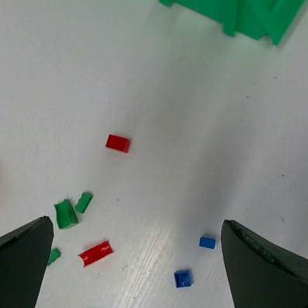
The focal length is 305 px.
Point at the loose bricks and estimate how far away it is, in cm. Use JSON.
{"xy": [118, 143], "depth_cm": 35.0}
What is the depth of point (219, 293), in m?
0.317
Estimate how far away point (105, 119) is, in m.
0.367
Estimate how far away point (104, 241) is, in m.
0.348
